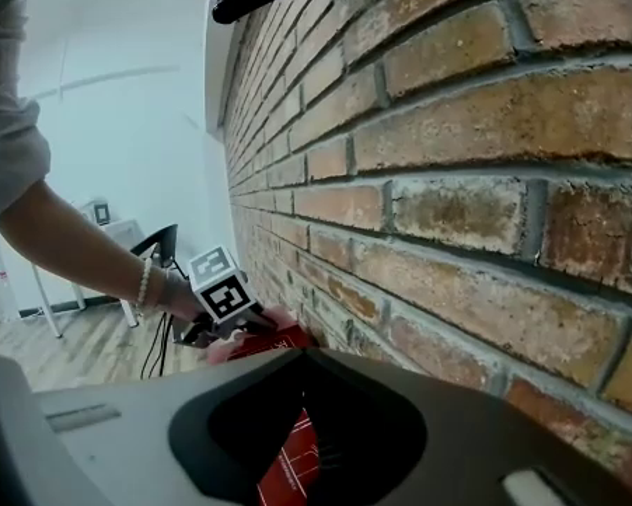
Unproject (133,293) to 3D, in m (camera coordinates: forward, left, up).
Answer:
(0.233, 0.248, -0.058)

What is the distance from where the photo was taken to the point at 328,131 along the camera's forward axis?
0.251 metres

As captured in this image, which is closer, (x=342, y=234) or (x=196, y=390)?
(x=196, y=390)

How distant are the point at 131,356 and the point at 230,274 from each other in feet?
4.514

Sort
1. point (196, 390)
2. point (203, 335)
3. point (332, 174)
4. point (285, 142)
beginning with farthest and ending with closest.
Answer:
point (285, 142), point (203, 335), point (332, 174), point (196, 390)

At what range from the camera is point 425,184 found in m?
0.150

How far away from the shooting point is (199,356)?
1.037 meters

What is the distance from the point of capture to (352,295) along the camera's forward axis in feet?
0.894

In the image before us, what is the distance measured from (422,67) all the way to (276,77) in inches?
14.89

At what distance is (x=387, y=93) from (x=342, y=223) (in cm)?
15.3

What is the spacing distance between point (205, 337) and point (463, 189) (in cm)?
37.9

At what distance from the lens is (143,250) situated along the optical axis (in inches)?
49.85

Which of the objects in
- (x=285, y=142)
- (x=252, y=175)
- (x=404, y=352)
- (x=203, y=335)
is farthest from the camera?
(x=252, y=175)

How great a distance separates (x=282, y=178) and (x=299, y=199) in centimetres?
9.7

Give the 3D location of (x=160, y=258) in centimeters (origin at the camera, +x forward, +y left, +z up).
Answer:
(140.8, 119.6, -5.0)

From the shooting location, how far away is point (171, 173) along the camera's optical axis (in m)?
1.584

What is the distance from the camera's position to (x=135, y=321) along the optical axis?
1247 millimetres

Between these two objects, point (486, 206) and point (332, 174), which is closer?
point (486, 206)

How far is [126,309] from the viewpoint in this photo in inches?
47.30

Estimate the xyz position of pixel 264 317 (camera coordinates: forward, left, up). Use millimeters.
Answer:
(373, 94, -119)

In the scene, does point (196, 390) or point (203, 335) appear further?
point (203, 335)

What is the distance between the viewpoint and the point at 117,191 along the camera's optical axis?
1406 millimetres

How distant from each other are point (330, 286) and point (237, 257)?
172.1cm
